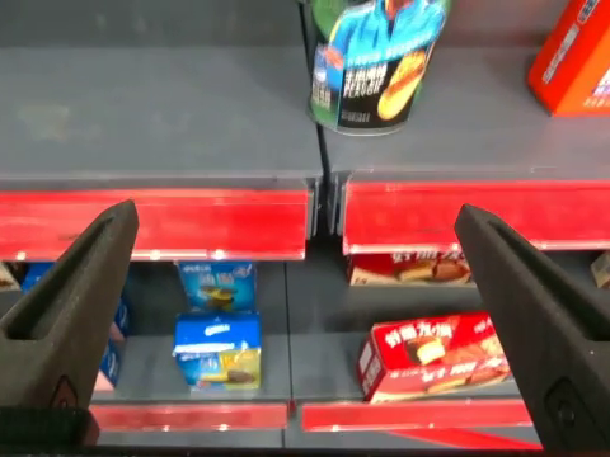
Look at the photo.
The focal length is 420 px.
- Which is the far one, the spot at pixel (259, 205) or the spot at pixel (84, 57)?
- the spot at pixel (84, 57)
- What's the distance from my viewpoint to the spot at pixel (36, 108)?
- 25.5 centimetres
- How far does the camera sit from the spot at pixel (540, 94)?
- 27.6 centimetres
- what is distance of the spot at pixel (395, 325) to the camera
- 50.9 centimetres
- The spot at pixel (468, 38) is how far from the camera?
- 32.5 centimetres
- How much distance separates the camera from the spot at pixel (456, 41)?
- 32.2 centimetres
- What's the spatial distance between the spot at pixel (84, 57) and the spot at pixel (540, 94)?
- 31.6 centimetres
- If I drew a straight line from the spot at pixel (36, 108) to the spot at pixel (456, 41), how long would it be?
- 30.3 centimetres
